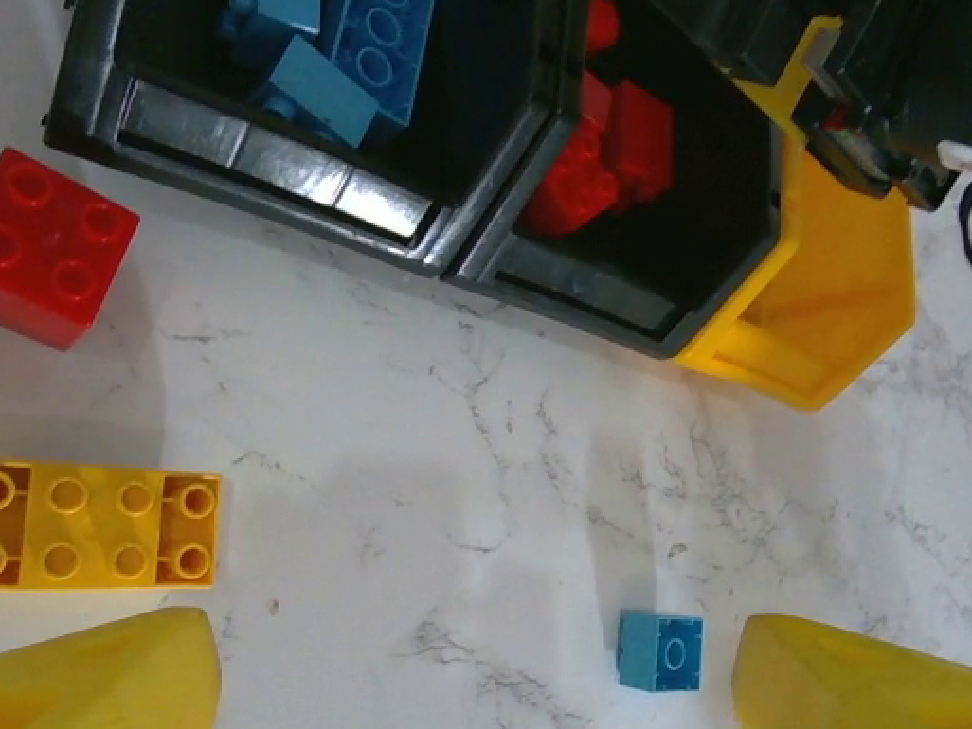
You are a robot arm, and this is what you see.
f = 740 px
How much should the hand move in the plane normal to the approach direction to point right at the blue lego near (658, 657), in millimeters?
right 76 millimeters; down 169 millimeters
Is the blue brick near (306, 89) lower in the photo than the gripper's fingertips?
no
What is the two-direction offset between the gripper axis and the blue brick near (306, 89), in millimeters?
left 52 millimeters; up 50 millimeters
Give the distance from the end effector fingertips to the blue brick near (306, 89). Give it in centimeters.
18.4 centimeters
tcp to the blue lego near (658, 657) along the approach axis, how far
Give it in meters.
0.155 meters
